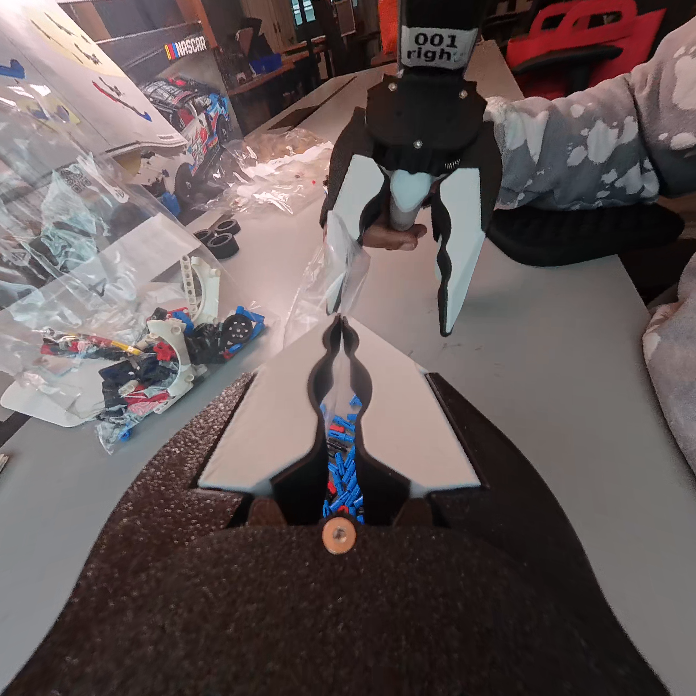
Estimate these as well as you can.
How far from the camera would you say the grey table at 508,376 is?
0.234 metres, roughly.

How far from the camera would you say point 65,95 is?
0.282 metres, roughly.

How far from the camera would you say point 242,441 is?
0.073 metres, roughly.

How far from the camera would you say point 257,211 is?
0.570 metres, roughly.

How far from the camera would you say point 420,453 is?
0.071 metres, roughly.

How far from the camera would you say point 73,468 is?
0.260 metres, roughly.

